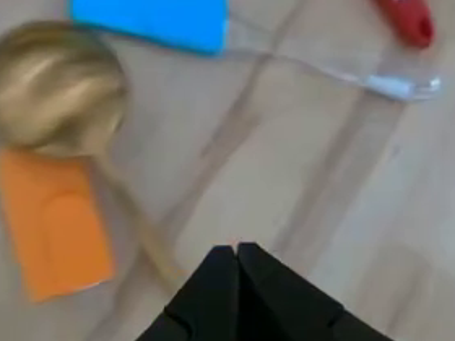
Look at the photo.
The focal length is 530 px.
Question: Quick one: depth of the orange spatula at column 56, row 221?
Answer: 0.188 m

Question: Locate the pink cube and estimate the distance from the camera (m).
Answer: pink cube not found

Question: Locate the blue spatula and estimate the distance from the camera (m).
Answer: column 148, row 0, 0.198 m

